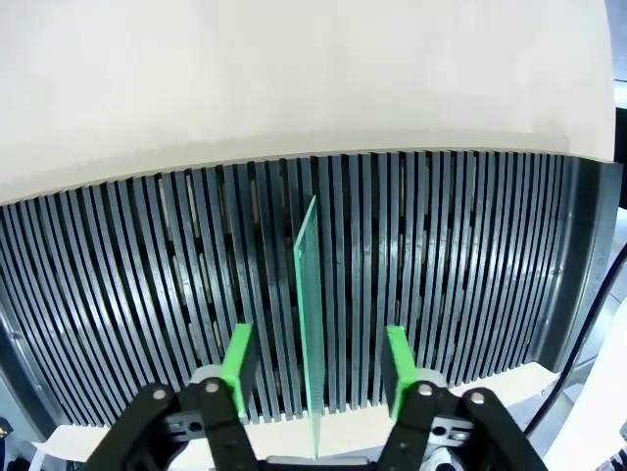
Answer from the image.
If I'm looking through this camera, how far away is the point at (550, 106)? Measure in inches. Roughly 7.9 in from the viewpoint.
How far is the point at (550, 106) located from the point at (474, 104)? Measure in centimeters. That's roughly 7.3 cm.
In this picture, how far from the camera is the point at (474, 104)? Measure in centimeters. I'd say 19.5 cm.
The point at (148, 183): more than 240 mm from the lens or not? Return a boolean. false
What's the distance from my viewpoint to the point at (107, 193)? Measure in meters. Maybe 0.161 m.
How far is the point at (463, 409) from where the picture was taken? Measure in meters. Depth: 0.092 m.
